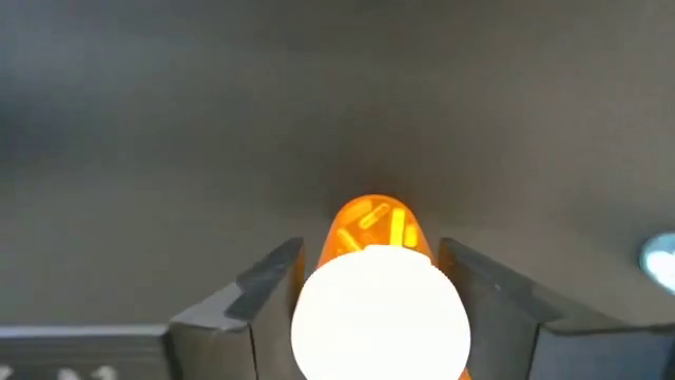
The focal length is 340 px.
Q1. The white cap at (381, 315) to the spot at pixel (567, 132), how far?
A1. 10.5 centimeters

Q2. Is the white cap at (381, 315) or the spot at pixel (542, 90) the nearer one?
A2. the white cap at (381, 315)

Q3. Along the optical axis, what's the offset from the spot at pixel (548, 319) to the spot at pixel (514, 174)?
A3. 8.0 centimeters

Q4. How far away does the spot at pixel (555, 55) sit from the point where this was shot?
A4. 12.4 centimeters

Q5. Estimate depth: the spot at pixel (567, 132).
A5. 13.2 centimeters

